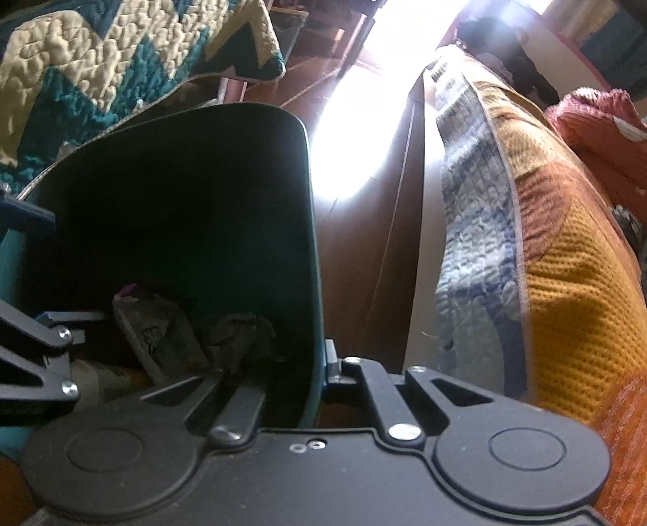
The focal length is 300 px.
30 cm — is the point at [233, 99] closer than that to the camera? no
What depth would a depth sensor at the camera report for the point at [333, 184]? approximately 70.7 cm
How much distance separates the camera from the point at [456, 408]? approximately 6.2 cm
Tell me which of the point at [177, 489] and the point at [547, 258] sits nearer to the lens. the point at [177, 489]
